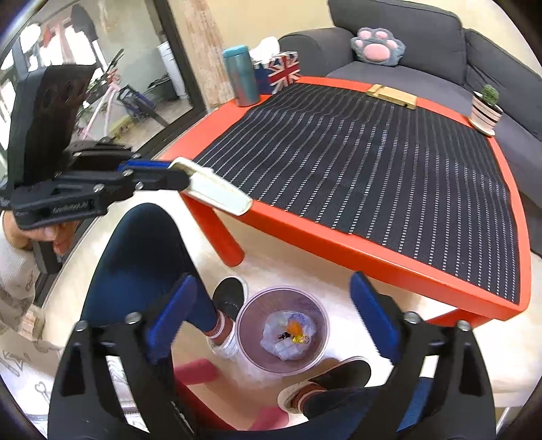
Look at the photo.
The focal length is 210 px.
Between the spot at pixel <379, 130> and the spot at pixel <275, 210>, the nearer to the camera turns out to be the spot at pixel <275, 210>.
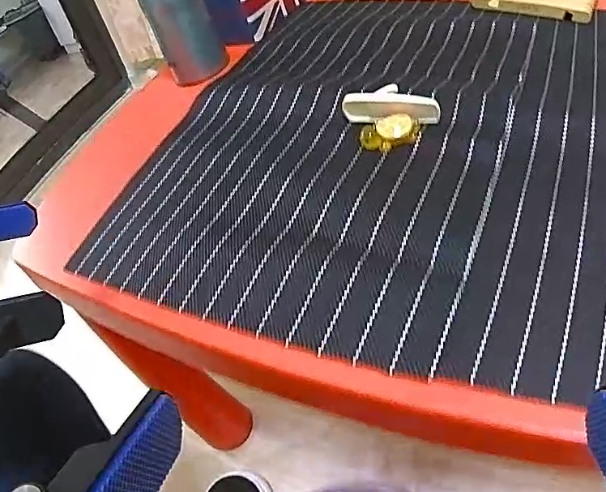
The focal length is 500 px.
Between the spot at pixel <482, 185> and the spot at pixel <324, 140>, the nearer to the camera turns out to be the spot at pixel <482, 185>.
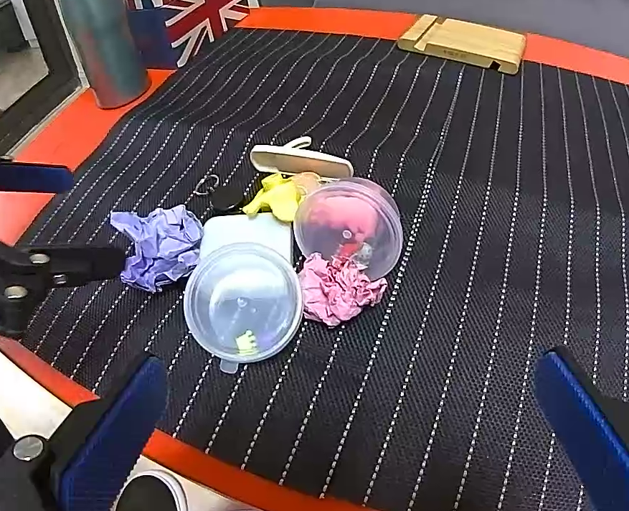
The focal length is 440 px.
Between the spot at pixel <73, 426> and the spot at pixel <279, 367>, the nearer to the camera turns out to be the spot at pixel <73, 426>.
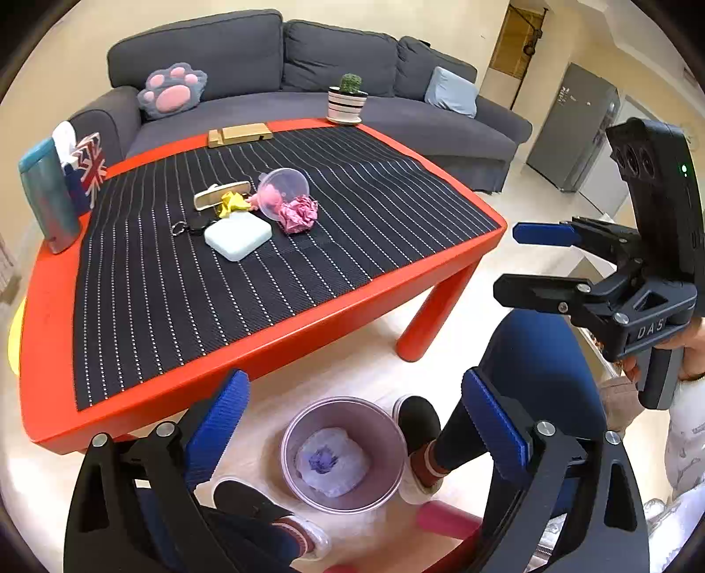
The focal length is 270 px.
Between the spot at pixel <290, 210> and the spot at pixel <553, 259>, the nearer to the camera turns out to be the spot at pixel <290, 210>.
